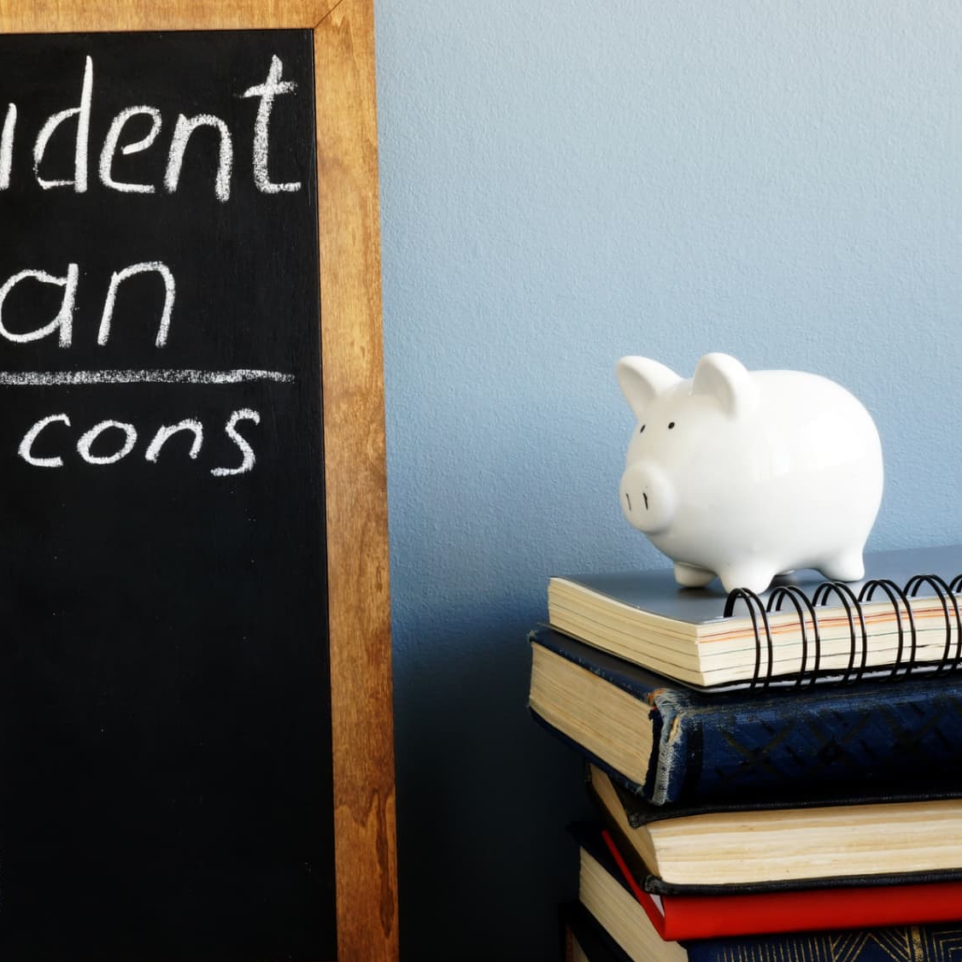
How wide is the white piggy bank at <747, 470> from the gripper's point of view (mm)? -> 84 millimetres
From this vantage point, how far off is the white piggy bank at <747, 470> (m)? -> 0.489 metres
